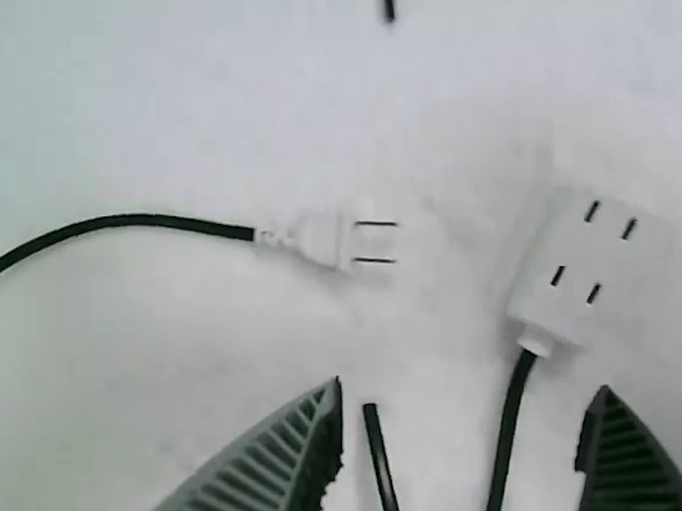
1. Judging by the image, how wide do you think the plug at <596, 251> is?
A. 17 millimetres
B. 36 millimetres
B. 36 millimetres
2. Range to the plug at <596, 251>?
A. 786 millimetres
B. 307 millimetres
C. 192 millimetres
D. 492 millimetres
C. 192 millimetres
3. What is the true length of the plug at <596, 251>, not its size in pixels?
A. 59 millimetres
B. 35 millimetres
A. 59 millimetres
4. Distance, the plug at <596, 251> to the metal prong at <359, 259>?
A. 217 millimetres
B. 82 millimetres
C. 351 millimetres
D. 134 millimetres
B. 82 millimetres
